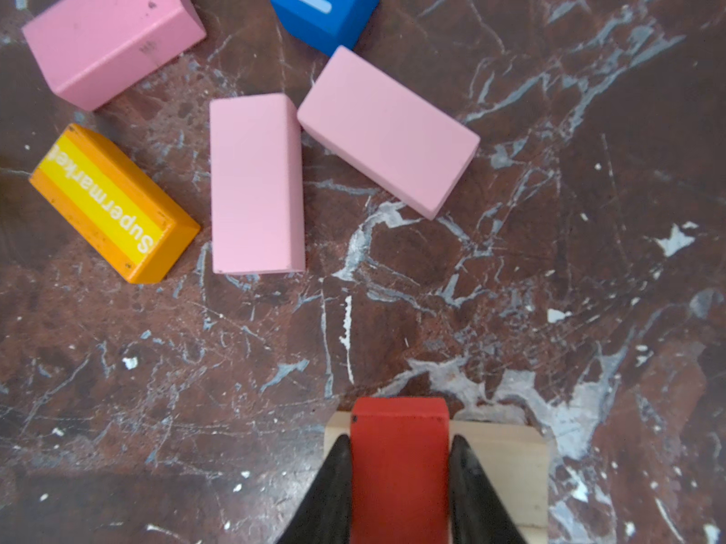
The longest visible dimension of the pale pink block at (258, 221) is 0.060 meters.
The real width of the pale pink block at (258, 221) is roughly 0.032 meters.
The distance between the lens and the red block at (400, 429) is 0.090 meters.
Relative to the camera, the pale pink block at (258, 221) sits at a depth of 0.110 meters.
